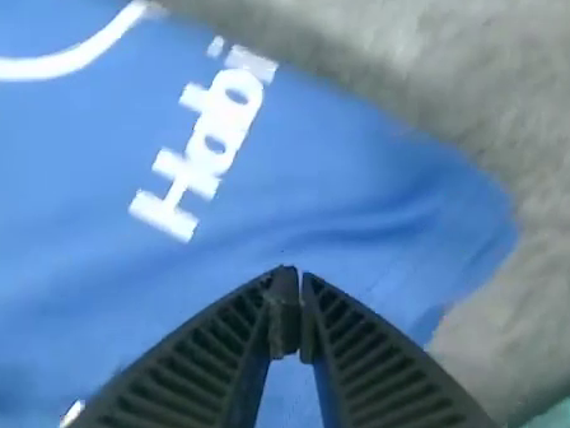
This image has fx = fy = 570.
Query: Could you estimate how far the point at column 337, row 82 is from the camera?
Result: 6.7 inches
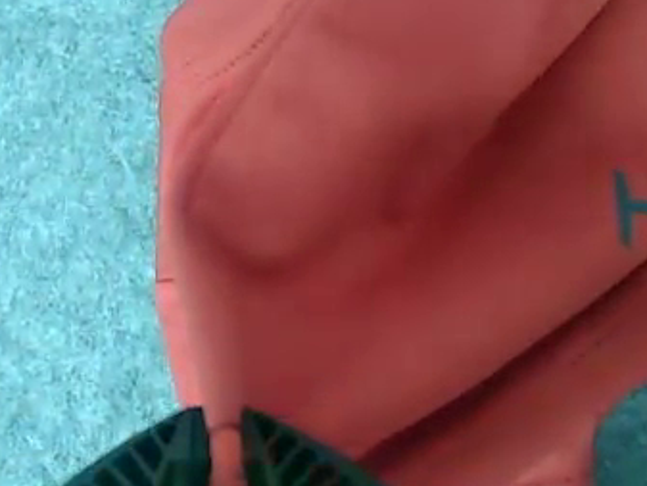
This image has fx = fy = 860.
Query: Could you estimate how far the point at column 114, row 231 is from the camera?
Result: 10.8 inches
